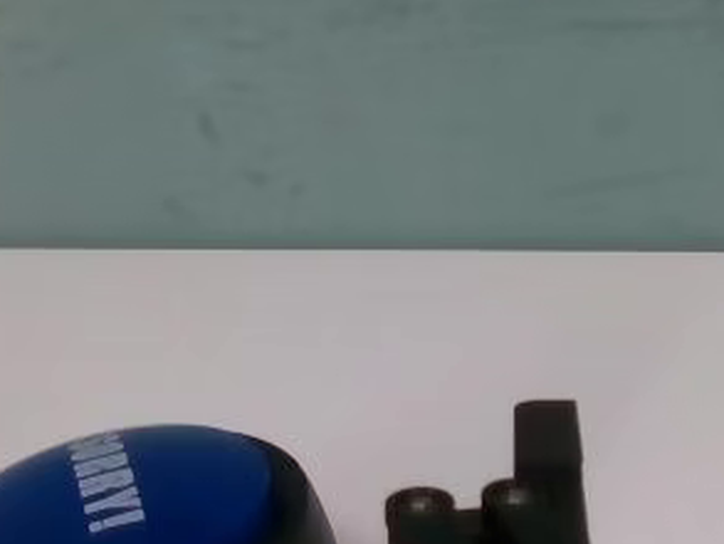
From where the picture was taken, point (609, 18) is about 47.5 cm away.
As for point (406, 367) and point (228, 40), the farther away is point (228, 40).
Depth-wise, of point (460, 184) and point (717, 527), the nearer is point (717, 527).
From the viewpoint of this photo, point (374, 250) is 53.2 cm away.
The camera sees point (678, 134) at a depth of 48.1 cm.
